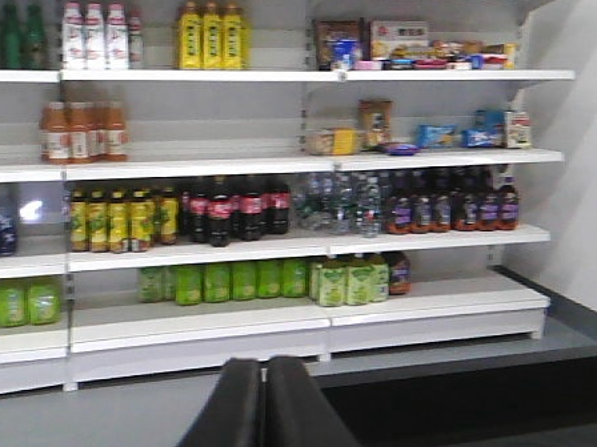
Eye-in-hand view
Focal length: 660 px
Prompt: How distant is the surface at x=339, y=12 from the surface at x=335, y=354? A rough figure will do. Say it as you would aloud.
Response: One hundred twenty centimetres.

Prompt: Work out how much farther the surface at x=308, y=100 lies from the camera than the surface at x=89, y=45 does. A rough figure will do. Say it as you would aloud.
Response: Fifty-one centimetres.

Prompt: I need to know which of the surface at x=211, y=116 and the surface at x=85, y=407 is farther from the camera.
Response: The surface at x=211, y=116.

Prompt: Looking at this photo, what's the depth of the surface at x=335, y=354? A rough figure will do. Say it as you would aloud.
Response: Two hundred fourteen centimetres.

Prompt: Please tell me the depth of the surface at x=339, y=12 as seen from the camera. A rough figure will do. Say it as you would aloud.
Response: Two hundred thirty-eight centimetres.

Prompt: how far the surface at x=161, y=87 from the surface at x=89, y=45
A rough figure will do. Say it as you would aloud.
Response: Thirty-five centimetres.

Prompt: Please tell me the depth of the surface at x=161, y=87 as seen from the camera. A rough figure will do. Say it as you would aloud.
Response: Two hundred twenty-eight centimetres.

